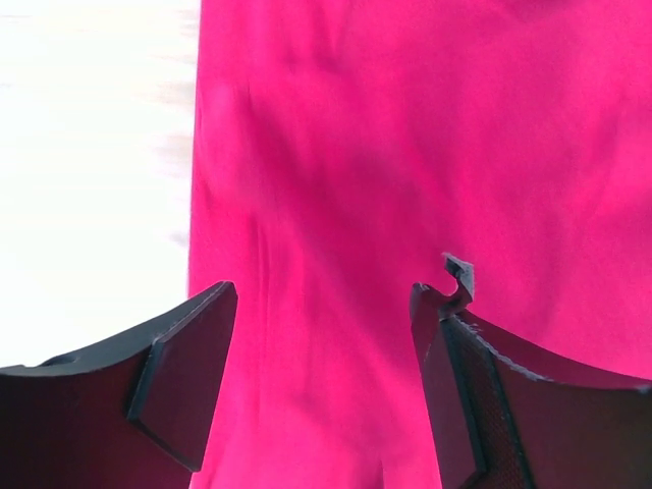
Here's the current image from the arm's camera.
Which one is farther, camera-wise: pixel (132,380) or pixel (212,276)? Farther: pixel (212,276)
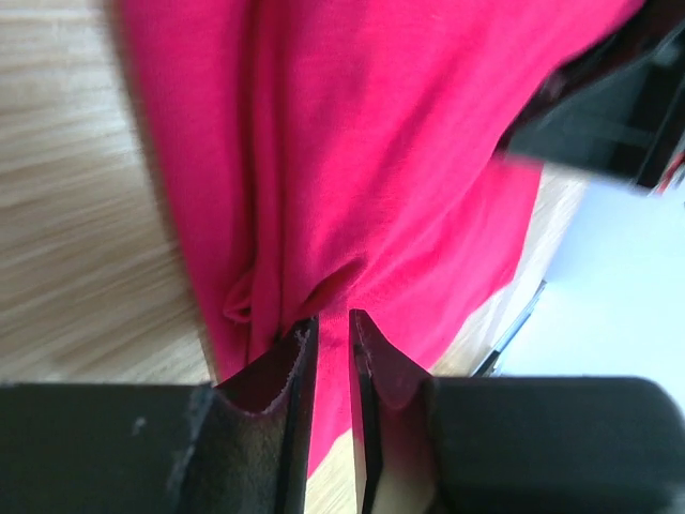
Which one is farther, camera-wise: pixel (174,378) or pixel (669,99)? Farther: pixel (669,99)
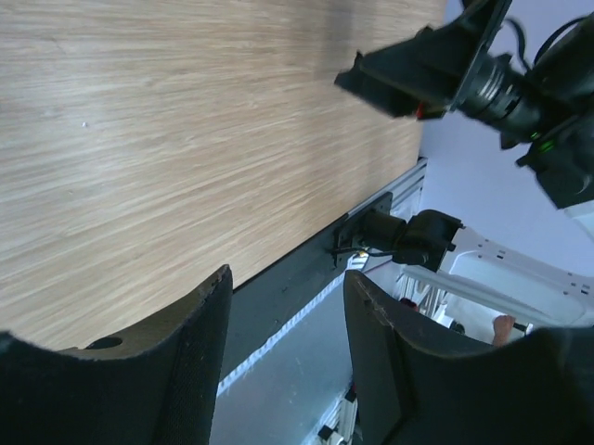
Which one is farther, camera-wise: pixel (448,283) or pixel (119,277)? Farther: pixel (448,283)
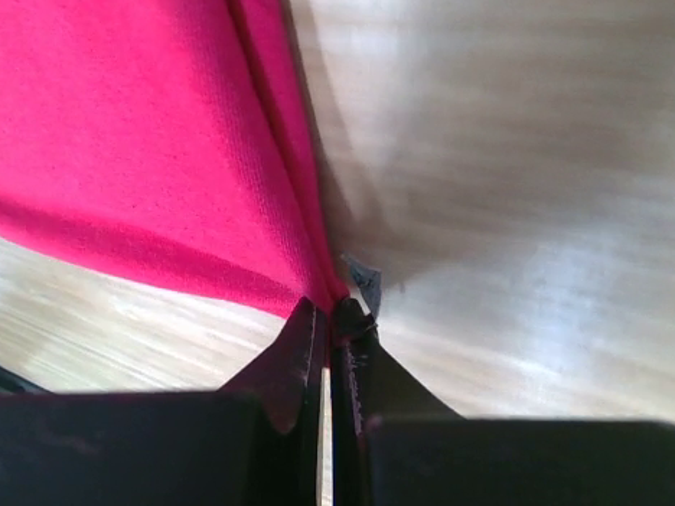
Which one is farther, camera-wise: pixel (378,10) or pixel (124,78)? Farther: pixel (124,78)
